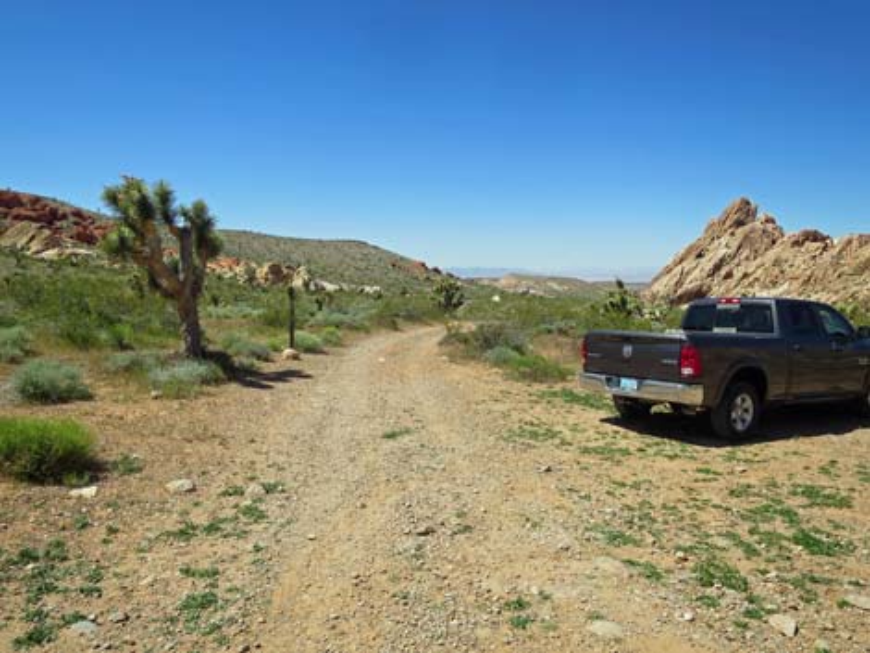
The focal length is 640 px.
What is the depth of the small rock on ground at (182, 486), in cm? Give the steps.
Opposite edges: (165, 488), (195, 484)
Real size ~ 30.5 cm
Size in pixels = sqrt((195 - 165)**2 + (488 - 484)**2) = 30 px
Distance = focal length * real size / size in pixels = 640 * 30.5 / 30 = 650.7 cm
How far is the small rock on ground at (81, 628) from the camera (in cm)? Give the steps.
Opposite edges: (69, 626), (97, 628)
Real size ~ 16.7 cm
Size in pixels = sqrt((97 - 69)**2 + (628 - 626)**2) = 28 px
Distance = focal length * real size / size in pixels = 640 * 16.7 / 28 = 381.7 cm
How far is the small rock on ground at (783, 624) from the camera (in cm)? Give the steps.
Opposite edges: (770, 616), (797, 633)
Real size ~ 19.1 cm
Size in pixels = sqrt((797 - 770)**2 + (633 - 616)**2) = 32 px
Distance = focal length * real size / size in pixels = 640 * 19.1 / 32 = 382.0 cm
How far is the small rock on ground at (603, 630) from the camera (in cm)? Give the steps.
Opposite edges: (587, 625), (624, 634)
Real size ~ 22.5 cm
Size in pixels = sqrt((624 - 587)**2 + (634 - 625)**2) = 38 px
Distance = focal length * real size / size in pixels = 640 * 22.5 / 38 = 378.9 cm
